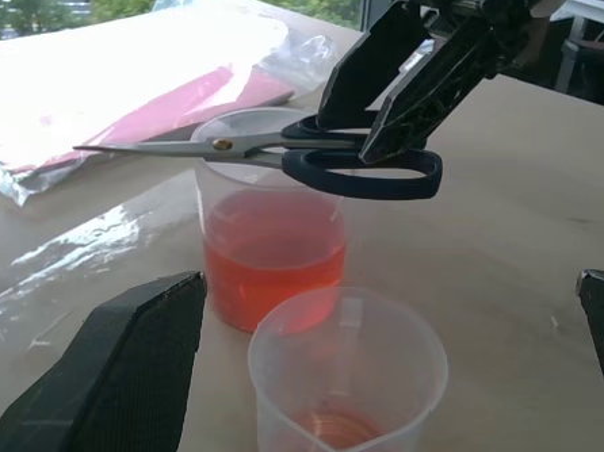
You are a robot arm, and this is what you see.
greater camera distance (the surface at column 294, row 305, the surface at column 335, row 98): the surface at column 335, row 98
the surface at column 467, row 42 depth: 21.3 centimeters
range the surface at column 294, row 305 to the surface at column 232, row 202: 7.2 centimeters
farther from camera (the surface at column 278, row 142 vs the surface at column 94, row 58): the surface at column 94, row 58
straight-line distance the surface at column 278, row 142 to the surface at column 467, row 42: 9.5 centimeters
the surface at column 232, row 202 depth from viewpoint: 26.5 centimeters
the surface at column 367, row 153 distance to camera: 22.8 centimeters
